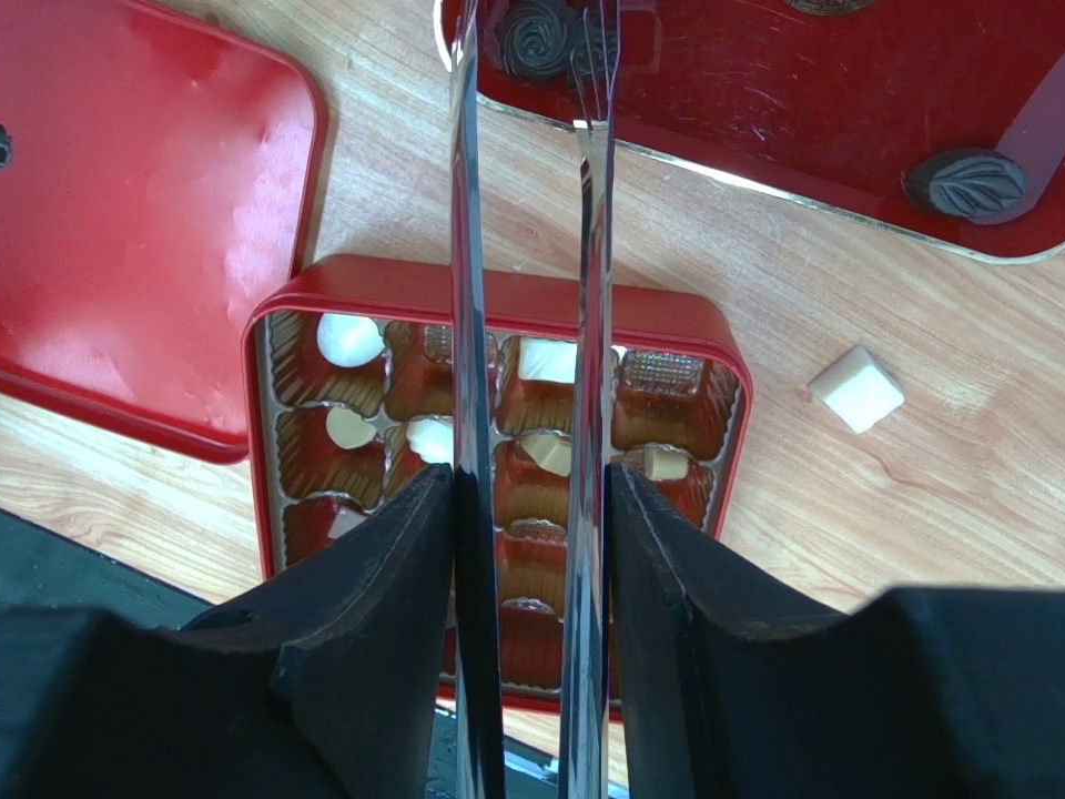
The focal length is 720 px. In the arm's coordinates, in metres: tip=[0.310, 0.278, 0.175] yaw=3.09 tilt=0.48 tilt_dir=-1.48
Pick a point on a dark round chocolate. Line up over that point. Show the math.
Dark round chocolate: pixel (963, 184)
Where the gripper would land: (552, 324)
Error right in the image ≈ 0.141 m
Error up in the image ≈ 0.043 m
Image right, in the arm's axes = (cos(yaw), sin(yaw)) = (cos(3.09), sin(3.09)) = (-0.999, 0.052)
Image up, in the arm's axes = (-sin(yaw), cos(yaw)) = (-0.052, -0.999)
Move = error right * image right + error up * image up = 0.141 * (-0.999, 0.052) + 0.043 * (-0.052, -0.999) = (-0.143, -0.036) m
Target = tip + move = (0.310, 0.278) + (-0.143, -0.036) = (0.167, 0.242) m
Length of the move = sqrt((-0.143)^2 + (-0.036)^2) = 0.147 m
Already lined up (within 0.02 m)? 0.147 >= 0.02, so no
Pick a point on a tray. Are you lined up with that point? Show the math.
Tray: pixel (327, 475)
Where the gripper would land: (552, 324)
Error right in the image ≈ -0.097 m
Error up in the image ≈ -0.077 m
Image right, in the arm's axes = (cos(yaw), sin(yaw)) = (cos(3.09), sin(3.09)) = (-0.999, 0.052)
Image up, in the arm's axes = (-sin(yaw), cos(yaw)) = (-0.052, -0.999)
Move = error right * image right + error up * image up = -0.097 * (-0.999, 0.052) + (-0.077) * (-0.052, -0.999) = (0.101, 0.072) m
Target = tip + move = (0.310, 0.278) + (0.101, 0.072) = (0.411, 0.350) m
Length of the move = sqrt(0.101^2 + 0.072^2) = 0.124 m
Lined up (within 0.02 m)? 0.124 >= 0.02, so no
